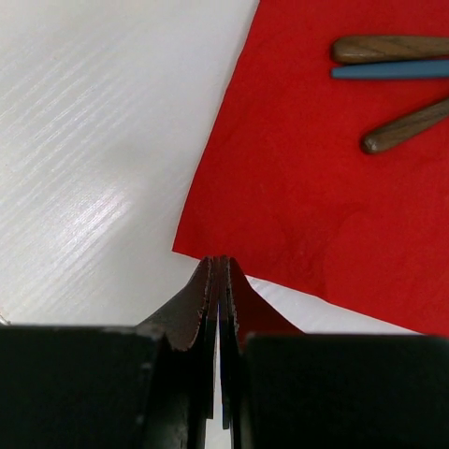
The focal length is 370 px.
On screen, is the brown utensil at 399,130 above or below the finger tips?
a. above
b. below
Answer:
a.
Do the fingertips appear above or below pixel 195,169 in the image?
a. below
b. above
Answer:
a.
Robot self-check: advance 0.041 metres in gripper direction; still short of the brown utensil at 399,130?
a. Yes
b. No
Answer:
a.
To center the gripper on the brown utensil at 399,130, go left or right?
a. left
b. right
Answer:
b.
